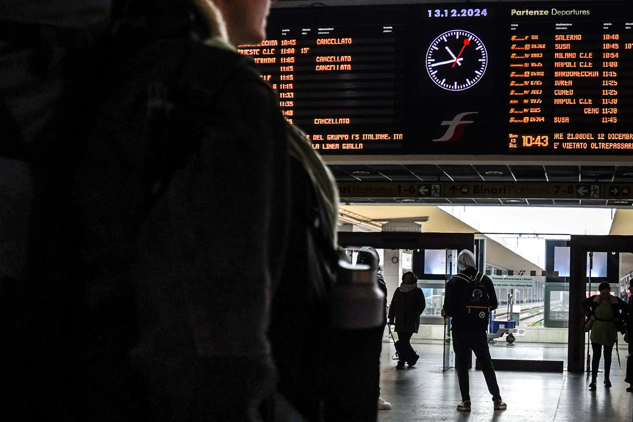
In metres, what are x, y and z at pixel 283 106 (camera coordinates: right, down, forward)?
(-0.36, -1.15, 11.21)

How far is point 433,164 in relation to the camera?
1298 cm

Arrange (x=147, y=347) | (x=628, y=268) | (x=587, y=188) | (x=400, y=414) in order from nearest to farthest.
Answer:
(x=147, y=347) → (x=400, y=414) → (x=587, y=188) → (x=628, y=268)

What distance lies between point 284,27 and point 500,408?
189 inches

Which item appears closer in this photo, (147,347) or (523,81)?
(147,347)

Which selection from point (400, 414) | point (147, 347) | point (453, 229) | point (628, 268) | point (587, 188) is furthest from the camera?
point (628, 268)

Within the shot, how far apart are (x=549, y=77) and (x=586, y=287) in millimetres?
7213

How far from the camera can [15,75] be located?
1156 millimetres

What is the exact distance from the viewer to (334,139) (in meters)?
11.2

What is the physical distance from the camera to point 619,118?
10.7 metres

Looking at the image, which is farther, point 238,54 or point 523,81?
point 523,81

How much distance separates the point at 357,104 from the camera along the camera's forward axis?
11.1 meters

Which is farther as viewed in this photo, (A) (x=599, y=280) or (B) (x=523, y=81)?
(A) (x=599, y=280)

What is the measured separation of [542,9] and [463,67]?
103cm

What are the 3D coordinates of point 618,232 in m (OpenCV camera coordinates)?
(8.68, 0.63, 28.97)

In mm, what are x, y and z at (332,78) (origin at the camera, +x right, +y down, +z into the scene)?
(180, -1451, 11166)

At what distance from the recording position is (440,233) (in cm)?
1659

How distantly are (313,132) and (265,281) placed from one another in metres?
10.1

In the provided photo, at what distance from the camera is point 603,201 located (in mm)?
18595

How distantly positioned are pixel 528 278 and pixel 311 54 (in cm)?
1160

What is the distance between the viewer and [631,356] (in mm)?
8857

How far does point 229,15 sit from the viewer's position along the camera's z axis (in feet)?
5.11

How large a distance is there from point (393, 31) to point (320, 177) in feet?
32.5
